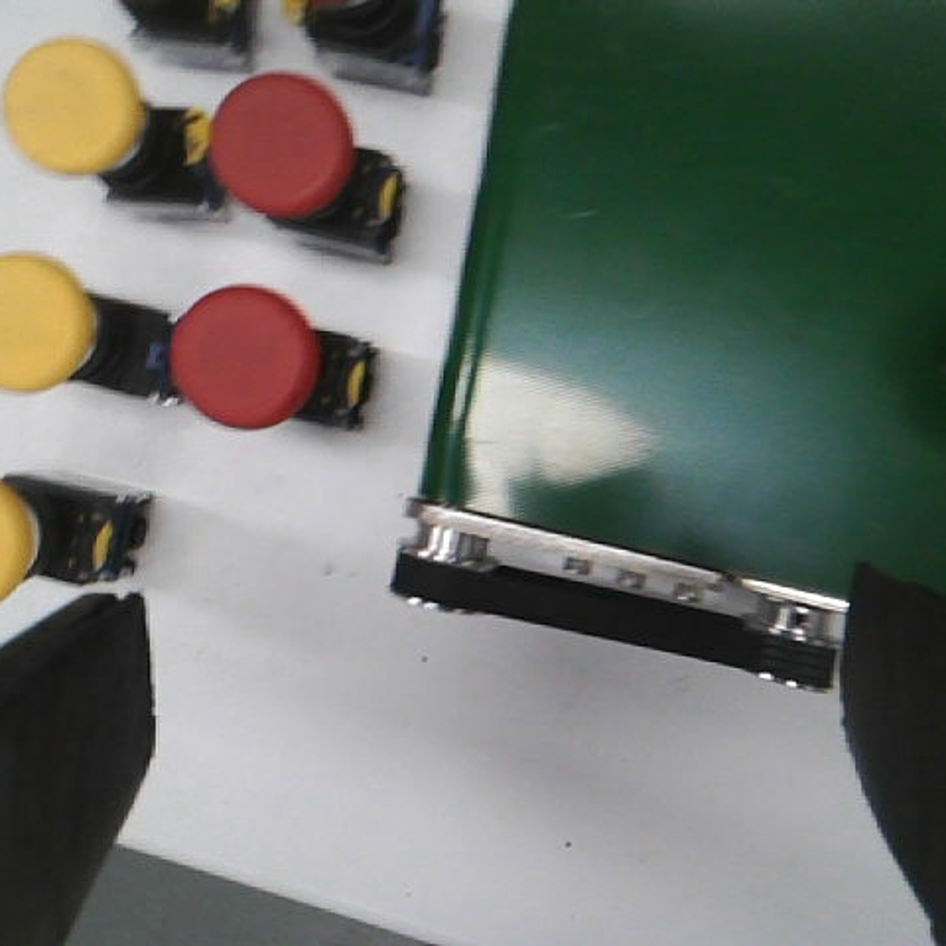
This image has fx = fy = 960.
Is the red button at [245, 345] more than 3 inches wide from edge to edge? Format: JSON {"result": false}
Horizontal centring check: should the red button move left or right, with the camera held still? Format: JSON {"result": "right"}
